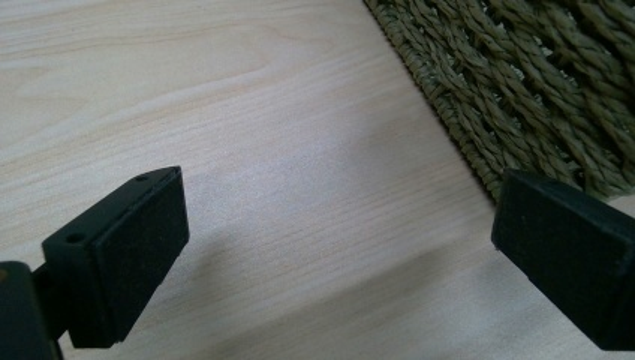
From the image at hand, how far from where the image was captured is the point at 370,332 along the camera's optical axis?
0.10 meters

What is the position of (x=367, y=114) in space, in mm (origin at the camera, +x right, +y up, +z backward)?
(21, 27, -135)

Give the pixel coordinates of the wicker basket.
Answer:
[524, 83]

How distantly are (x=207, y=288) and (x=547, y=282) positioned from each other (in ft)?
0.31

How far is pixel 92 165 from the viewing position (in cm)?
11.6

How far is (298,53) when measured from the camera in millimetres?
144

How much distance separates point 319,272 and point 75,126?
10.6 centimetres

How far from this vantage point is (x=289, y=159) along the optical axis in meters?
0.12

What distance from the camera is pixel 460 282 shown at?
111mm

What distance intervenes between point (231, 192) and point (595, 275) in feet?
0.34

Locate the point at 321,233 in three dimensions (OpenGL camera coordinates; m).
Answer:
(0.001, -0.018, -0.114)

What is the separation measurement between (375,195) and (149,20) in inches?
4.97

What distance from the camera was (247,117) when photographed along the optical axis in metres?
0.13

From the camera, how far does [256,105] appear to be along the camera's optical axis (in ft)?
0.43

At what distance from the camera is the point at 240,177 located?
0.12m
